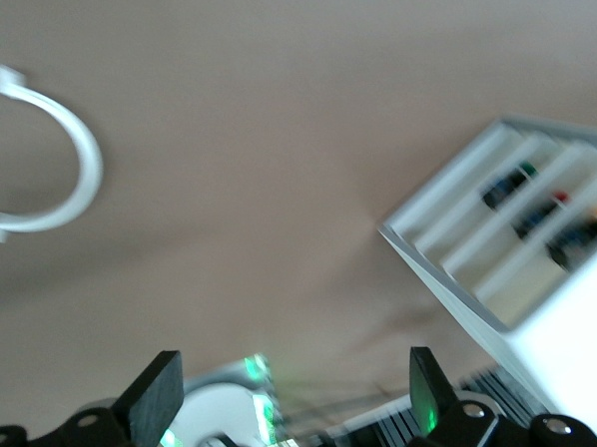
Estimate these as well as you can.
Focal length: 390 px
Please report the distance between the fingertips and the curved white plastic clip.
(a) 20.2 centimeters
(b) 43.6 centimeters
b

